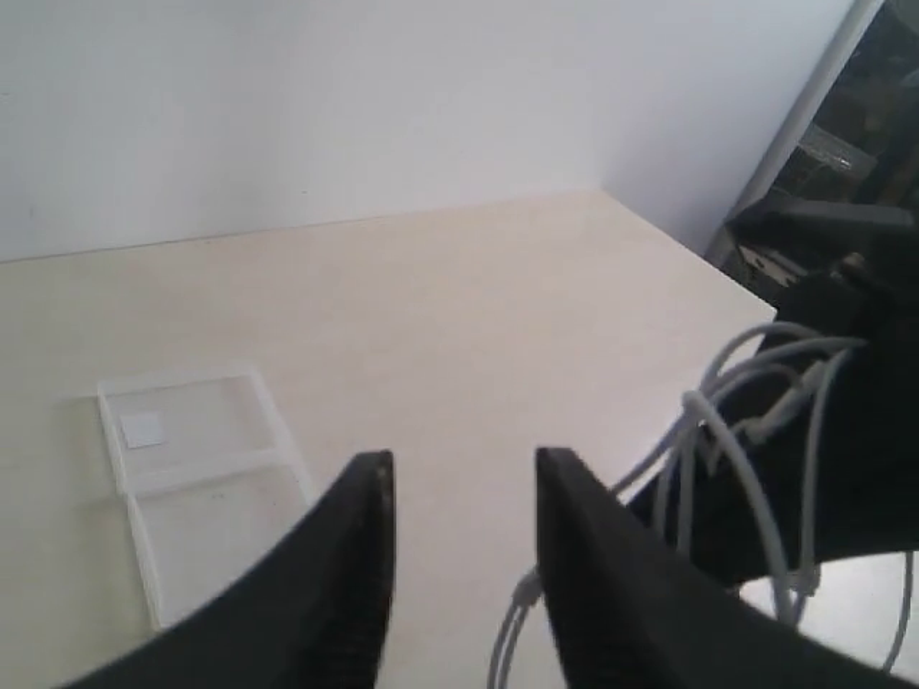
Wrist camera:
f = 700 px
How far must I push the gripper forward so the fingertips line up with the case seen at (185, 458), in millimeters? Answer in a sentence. The remaining forward travel before the fingers are even with the case seen at (185, 458) is 319 millimetres.
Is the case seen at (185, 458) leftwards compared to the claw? yes
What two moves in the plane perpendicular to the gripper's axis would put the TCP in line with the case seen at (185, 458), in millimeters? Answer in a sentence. The sideways and vertical offset from the gripper's axis to the case seen at (185, 458) is 187 millimetres to the left and 192 millimetres down.
